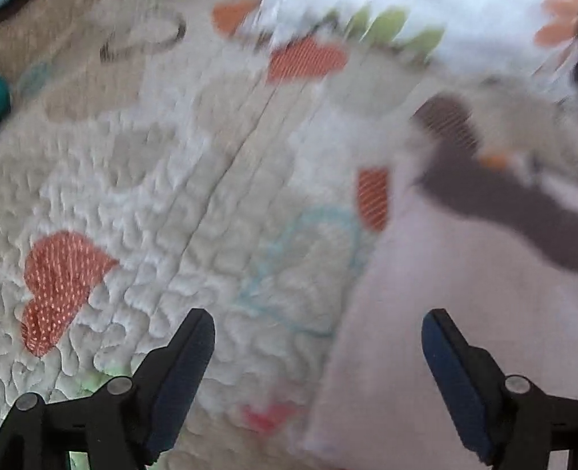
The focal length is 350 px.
Q1. Report the depth value at the spot at pixel (406, 73). I need it in millimetres. Reply in plain English.
A1. 326 millimeters or so.

Q2. Tell me which of the spot at pixel (188, 147) and the spot at pixel (159, 57) is more distant from the lens. Reply in plain English.
A2. I'd go with the spot at pixel (159, 57).

Q3. Please tell me the depth of the spot at pixel (437, 81) as seen from the camera. I need it in millimetres. Reply in plain English.
A3. Depth: 323 millimeters.

Q4. Is the distance from the camera to the spot at pixel (356, 148) smaller than the distance from the camera to the spot at pixel (69, 259)? True or false?
A4. False

Q5. How far back from the lens is the spot at pixel (302, 268) in millimetres? Reply in plain English.
A5. 229 millimeters.

